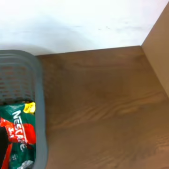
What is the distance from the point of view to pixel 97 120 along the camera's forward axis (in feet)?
1.969

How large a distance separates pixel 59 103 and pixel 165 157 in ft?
1.511

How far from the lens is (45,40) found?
656mm

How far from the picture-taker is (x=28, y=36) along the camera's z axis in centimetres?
61.3

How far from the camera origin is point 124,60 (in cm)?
76.9

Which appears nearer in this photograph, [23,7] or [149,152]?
[23,7]

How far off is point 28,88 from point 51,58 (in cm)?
29.2

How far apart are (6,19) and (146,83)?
2.063 ft

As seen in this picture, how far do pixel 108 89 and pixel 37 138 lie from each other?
44.3 centimetres

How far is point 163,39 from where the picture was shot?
66.3 cm

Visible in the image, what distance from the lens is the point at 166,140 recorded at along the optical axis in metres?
0.590

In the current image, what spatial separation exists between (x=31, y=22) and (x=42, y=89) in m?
0.341

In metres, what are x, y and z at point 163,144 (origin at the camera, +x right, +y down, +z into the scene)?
(0.312, 0.238, 0.580)

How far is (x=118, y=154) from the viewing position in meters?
0.546

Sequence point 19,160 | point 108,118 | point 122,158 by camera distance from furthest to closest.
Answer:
1. point 108,118
2. point 122,158
3. point 19,160

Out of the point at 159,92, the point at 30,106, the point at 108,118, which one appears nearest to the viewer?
the point at 30,106

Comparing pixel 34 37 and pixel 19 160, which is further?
pixel 34 37

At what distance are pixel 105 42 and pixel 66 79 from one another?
27.0cm

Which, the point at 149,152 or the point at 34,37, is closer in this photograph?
the point at 149,152

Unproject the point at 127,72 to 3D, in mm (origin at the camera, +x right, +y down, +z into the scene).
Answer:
(210, -58, 732)

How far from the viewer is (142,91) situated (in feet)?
2.258

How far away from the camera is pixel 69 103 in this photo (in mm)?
623

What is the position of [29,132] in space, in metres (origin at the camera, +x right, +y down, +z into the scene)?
(-0.162, 0.142, 0.462)
